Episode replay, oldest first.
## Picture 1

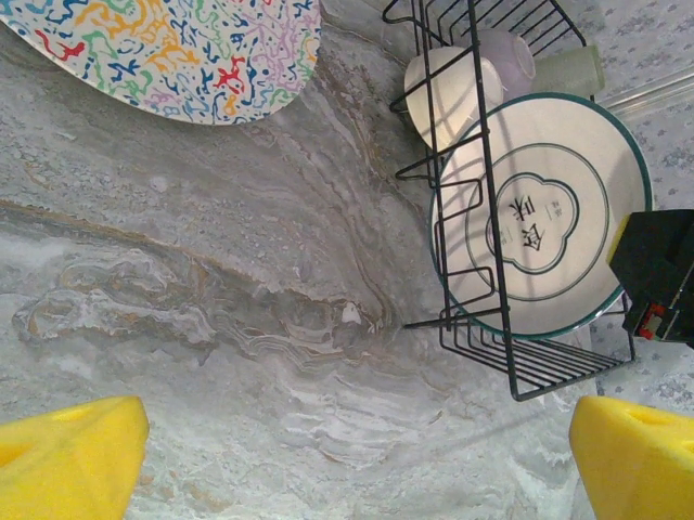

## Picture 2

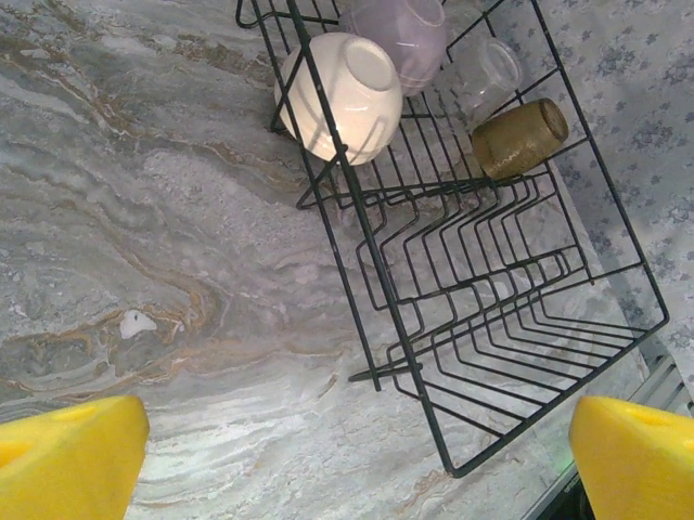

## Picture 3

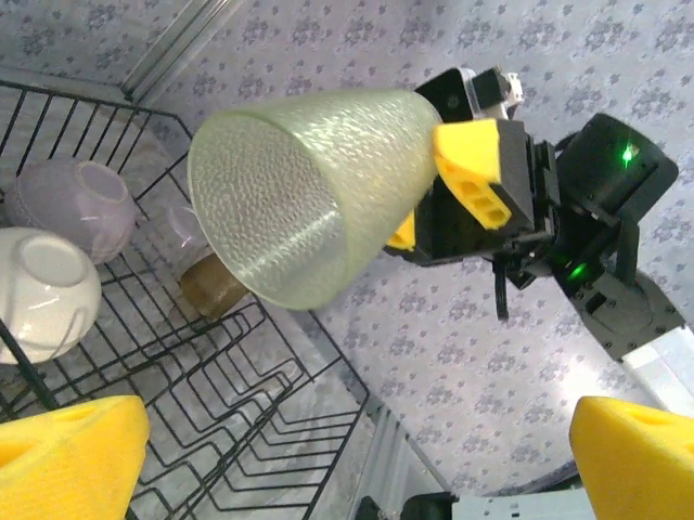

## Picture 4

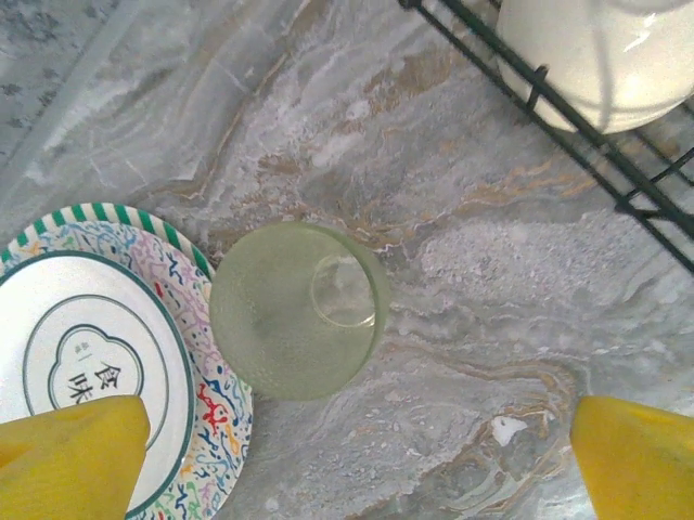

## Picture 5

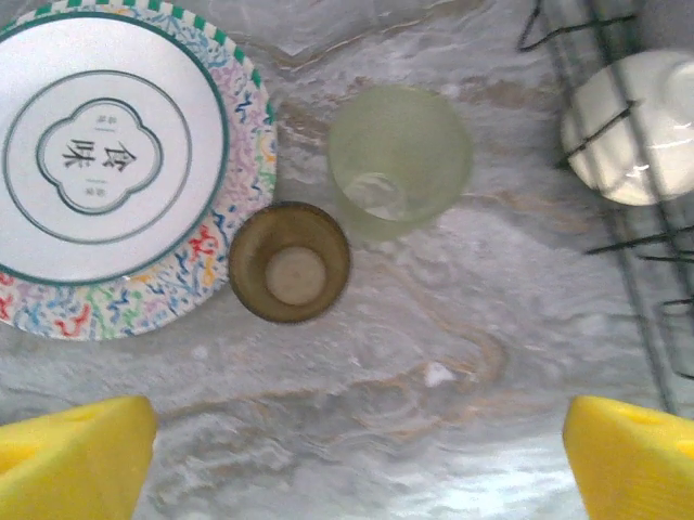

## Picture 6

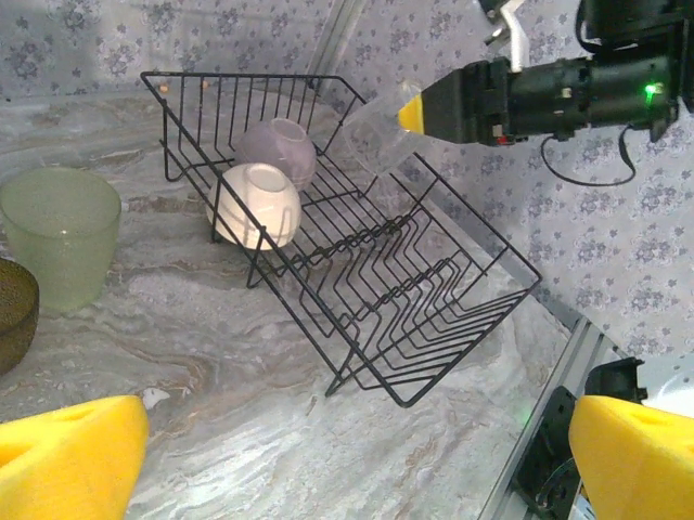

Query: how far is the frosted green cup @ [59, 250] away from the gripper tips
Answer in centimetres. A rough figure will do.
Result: approx. 32 cm
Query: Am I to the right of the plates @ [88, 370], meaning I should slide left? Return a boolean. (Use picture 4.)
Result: true
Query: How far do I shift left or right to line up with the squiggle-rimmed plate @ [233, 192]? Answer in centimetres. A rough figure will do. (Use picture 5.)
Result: left by 9 cm
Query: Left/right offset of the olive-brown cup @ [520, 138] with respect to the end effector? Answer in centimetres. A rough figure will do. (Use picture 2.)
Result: right by 17 cm
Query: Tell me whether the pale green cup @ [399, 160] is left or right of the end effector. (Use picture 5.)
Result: right
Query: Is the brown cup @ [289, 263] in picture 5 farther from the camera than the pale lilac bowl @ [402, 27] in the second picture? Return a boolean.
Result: false
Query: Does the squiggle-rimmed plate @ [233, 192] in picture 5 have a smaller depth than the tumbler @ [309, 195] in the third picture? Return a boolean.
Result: false
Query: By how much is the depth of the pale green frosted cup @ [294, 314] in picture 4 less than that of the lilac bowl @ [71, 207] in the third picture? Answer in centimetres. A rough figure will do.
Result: 20 cm
